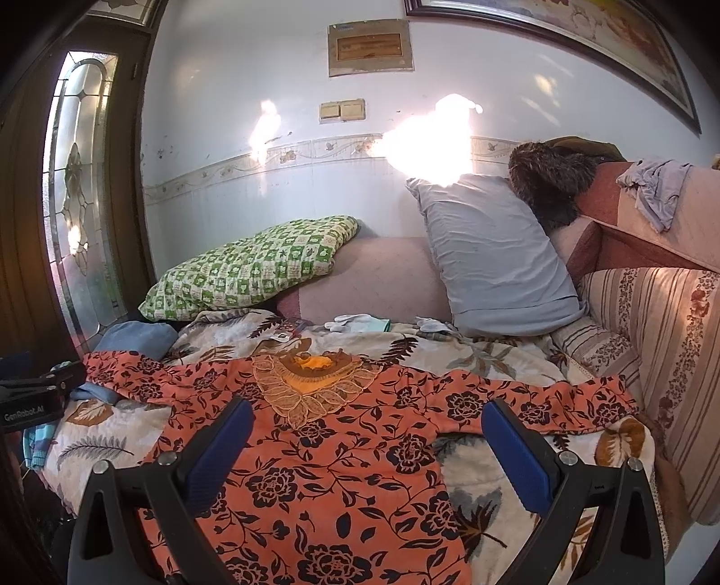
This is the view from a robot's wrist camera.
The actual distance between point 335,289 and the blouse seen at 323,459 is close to 49.7cm.
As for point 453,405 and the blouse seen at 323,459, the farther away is point 453,405.
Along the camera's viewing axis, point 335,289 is 77.0cm out.
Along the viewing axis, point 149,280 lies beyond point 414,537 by 85.1cm.
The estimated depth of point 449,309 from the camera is 71.9cm.
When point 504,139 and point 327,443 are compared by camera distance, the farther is point 504,139.
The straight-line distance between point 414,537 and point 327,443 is 20.0cm.
